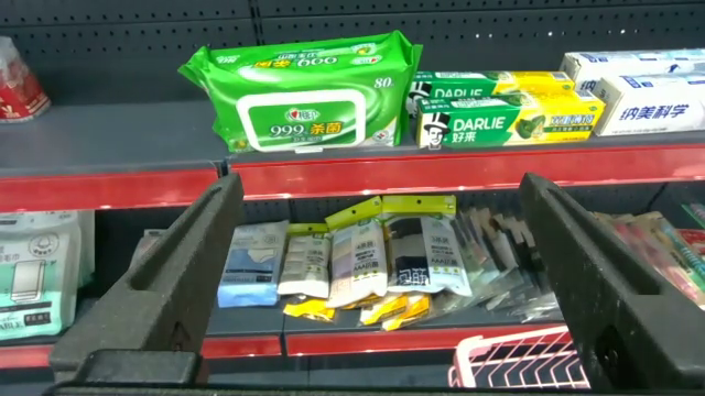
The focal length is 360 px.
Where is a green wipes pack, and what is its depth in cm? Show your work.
Pixel: (310, 97)
Opposite edges: (212, 103), (409, 87)
Apparent size = sqrt((409 - 212)^2 + (103 - 87)^2) = 198 px
Physical size: about 18.1 cm
Distance = focal length * physical size / apparent size = 360 * 18.1 / 198 = 32.9 cm
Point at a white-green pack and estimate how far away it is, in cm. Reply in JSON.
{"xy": [40, 235], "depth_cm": 71.3}
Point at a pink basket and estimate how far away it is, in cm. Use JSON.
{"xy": [530, 359], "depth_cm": 80.7}
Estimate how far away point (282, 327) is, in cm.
71.0
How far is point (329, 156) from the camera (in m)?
0.39
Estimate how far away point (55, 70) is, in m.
0.56
